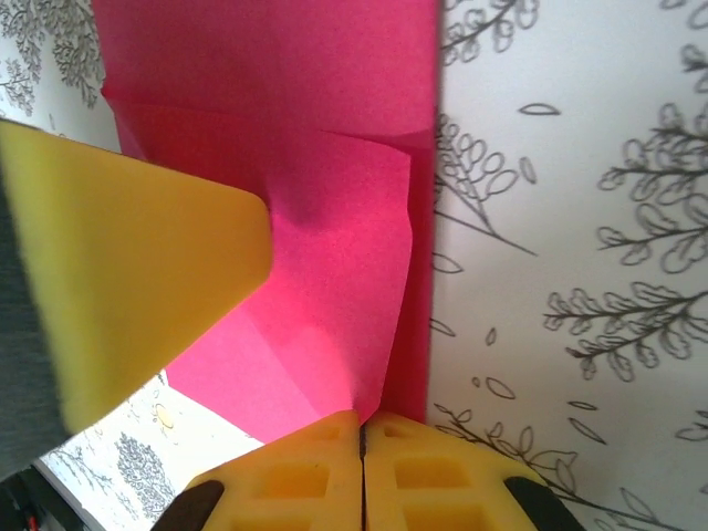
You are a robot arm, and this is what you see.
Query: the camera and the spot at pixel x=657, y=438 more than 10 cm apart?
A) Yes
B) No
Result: B
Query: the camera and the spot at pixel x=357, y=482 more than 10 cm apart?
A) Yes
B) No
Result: B
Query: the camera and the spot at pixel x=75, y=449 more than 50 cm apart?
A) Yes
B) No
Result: B
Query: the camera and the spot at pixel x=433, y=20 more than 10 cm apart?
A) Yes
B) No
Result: B
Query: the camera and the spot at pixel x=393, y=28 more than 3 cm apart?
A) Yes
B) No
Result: A
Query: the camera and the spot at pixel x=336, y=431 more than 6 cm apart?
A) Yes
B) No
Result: A
